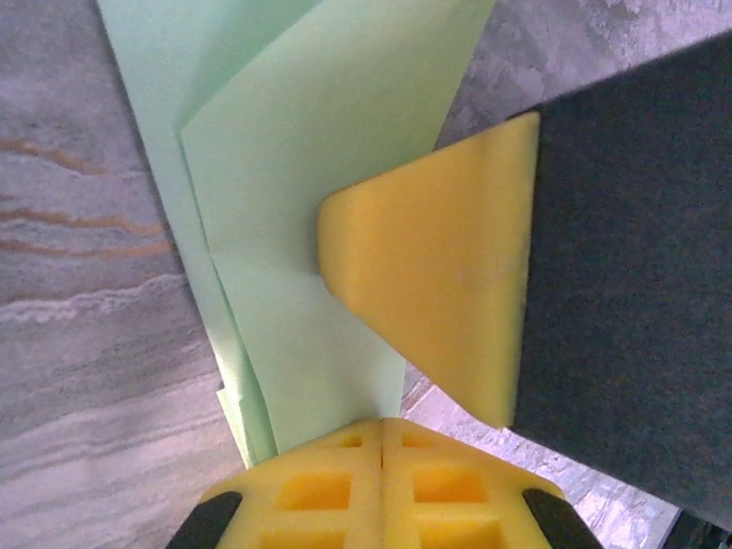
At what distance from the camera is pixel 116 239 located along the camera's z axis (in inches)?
2.32

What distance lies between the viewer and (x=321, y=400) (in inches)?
3.27

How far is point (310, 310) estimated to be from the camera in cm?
7.9

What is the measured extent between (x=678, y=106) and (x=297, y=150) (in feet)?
0.17

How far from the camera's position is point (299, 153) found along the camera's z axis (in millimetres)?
73

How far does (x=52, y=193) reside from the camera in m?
0.05

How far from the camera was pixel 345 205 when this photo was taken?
67 millimetres

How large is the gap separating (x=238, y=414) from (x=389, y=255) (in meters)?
0.04

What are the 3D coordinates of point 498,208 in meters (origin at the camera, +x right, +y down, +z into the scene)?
(0.013, -0.007, 0.047)

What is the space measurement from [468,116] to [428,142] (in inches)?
0.58

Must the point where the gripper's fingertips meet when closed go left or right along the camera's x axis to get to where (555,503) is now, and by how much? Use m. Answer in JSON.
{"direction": "right", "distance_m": 0.023}

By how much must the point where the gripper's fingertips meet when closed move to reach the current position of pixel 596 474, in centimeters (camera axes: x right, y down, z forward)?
(8.9, 4.5, 8.6)

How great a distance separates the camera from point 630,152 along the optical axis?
41 millimetres

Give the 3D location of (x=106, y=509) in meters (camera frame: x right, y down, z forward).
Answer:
(-0.038, 0.033, 0.063)

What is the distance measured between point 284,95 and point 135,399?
1.99 inches

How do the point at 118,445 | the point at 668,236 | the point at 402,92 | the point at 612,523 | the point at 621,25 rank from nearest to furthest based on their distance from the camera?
the point at 668,236 → the point at 118,445 → the point at 402,92 → the point at 621,25 → the point at 612,523

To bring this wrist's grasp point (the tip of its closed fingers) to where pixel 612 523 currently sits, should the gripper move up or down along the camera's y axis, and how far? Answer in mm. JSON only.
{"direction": "down", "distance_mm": 77}

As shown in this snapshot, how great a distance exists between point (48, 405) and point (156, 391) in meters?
0.01

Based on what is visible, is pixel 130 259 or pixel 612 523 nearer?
pixel 130 259

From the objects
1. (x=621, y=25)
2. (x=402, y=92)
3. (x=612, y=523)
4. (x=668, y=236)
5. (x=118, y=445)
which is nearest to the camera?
(x=668, y=236)

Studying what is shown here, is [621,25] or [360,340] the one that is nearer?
[360,340]

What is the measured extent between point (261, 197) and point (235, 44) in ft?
0.07

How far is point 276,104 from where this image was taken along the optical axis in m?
0.07

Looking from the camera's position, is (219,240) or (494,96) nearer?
(219,240)

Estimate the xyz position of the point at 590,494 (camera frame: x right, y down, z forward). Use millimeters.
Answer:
(88, 88, 178)

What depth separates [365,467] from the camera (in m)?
0.07

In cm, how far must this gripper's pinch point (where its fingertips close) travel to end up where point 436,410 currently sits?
2.0
